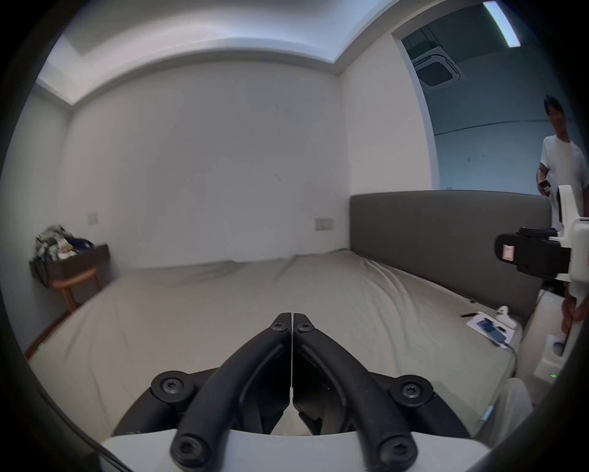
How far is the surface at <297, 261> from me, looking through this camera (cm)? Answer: 133
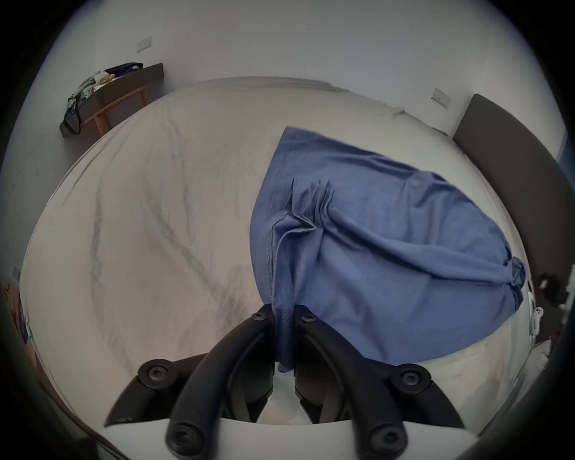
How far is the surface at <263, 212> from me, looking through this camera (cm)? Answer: 18
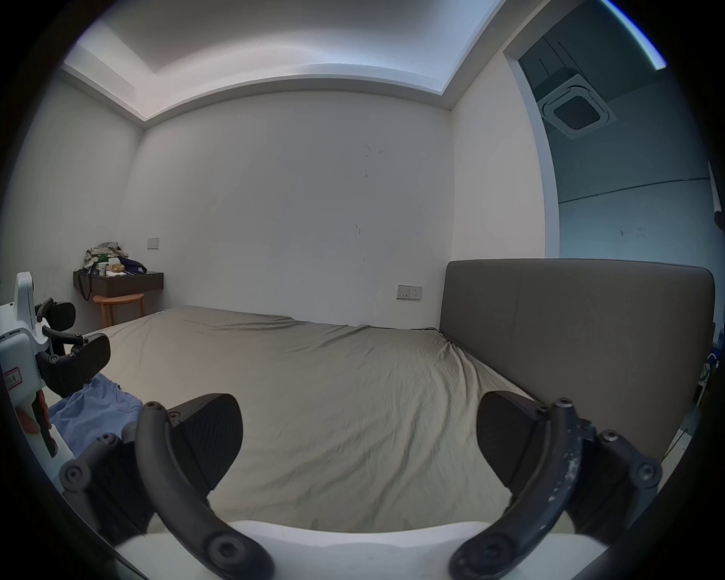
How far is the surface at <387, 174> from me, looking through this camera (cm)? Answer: 136
